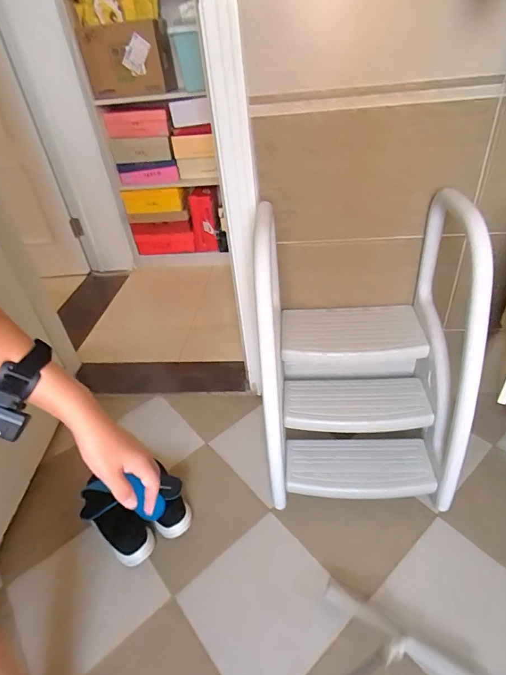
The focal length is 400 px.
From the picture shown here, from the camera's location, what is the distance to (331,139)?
84.7 centimetres

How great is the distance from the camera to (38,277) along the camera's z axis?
1900mm

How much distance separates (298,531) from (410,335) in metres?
0.561

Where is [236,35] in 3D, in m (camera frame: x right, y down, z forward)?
(-0.033, -0.599, 0.780)

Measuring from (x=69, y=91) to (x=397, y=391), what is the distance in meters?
1.827

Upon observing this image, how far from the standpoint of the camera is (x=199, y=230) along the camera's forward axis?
2015 millimetres

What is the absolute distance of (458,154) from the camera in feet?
2.787

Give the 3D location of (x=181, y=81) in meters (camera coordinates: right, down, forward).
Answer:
(-0.314, -1.125, 1.731)

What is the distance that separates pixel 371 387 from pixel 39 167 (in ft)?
6.093

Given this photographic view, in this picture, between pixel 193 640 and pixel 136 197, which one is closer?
pixel 193 640

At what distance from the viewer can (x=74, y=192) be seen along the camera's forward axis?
1.980m

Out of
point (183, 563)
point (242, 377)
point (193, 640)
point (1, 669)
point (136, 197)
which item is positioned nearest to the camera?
point (1, 669)

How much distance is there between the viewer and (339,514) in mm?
1008

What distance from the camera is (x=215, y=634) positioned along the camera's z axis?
2.747 ft

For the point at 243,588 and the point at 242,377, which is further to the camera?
the point at 242,377

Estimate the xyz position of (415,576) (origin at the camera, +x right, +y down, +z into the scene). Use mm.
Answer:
(357, 523, 867)

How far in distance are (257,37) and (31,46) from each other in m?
1.298

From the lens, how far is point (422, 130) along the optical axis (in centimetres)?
82.3

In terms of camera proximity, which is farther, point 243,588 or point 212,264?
point 212,264

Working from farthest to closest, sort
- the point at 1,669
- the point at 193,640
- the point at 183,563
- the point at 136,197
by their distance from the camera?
1. the point at 136,197
2. the point at 183,563
3. the point at 193,640
4. the point at 1,669

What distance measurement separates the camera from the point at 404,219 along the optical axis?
933 mm

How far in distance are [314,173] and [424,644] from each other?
97.1 cm

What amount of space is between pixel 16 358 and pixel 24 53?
1870 mm
